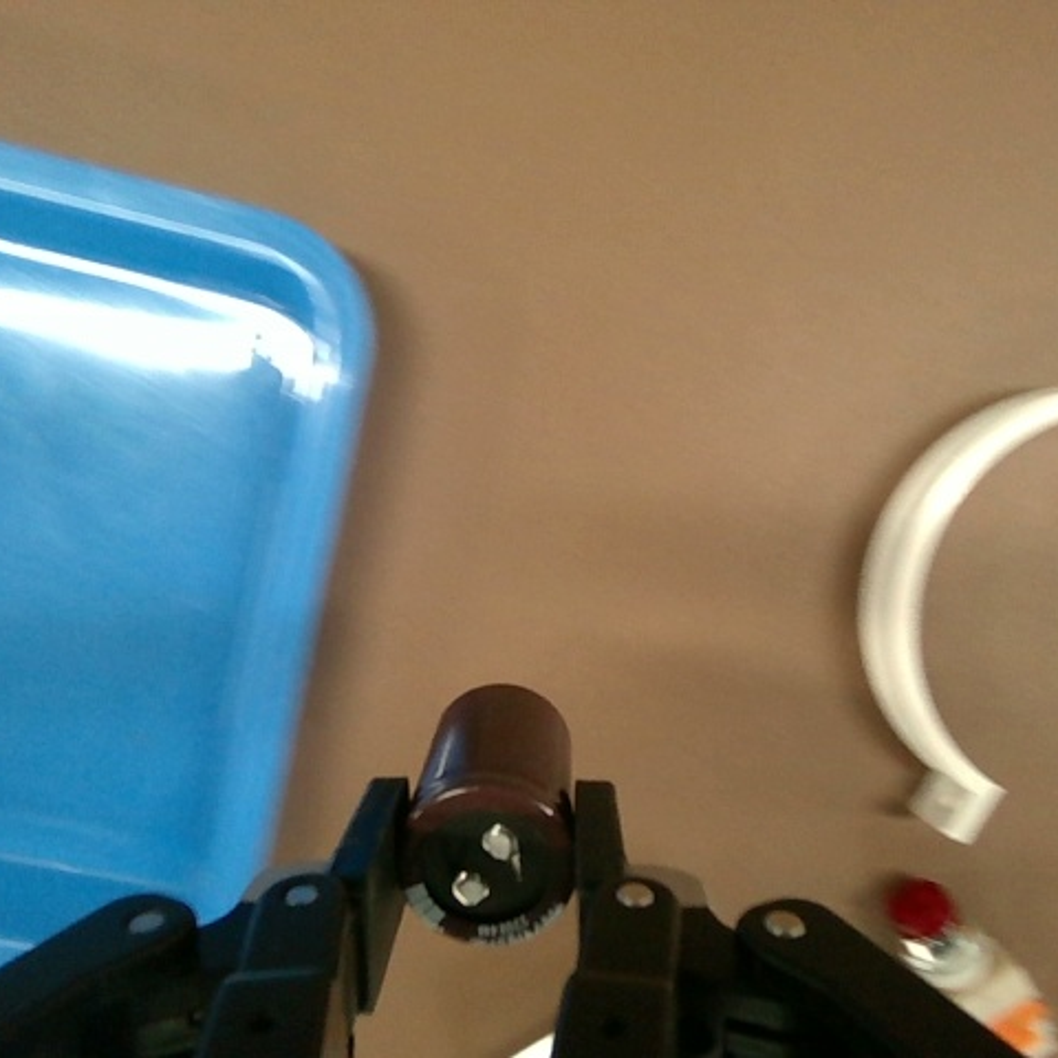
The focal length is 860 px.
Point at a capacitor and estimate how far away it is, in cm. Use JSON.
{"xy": [488, 799], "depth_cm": 14.1}
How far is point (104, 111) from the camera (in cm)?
28.1
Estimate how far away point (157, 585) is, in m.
0.300
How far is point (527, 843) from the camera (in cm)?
14.1
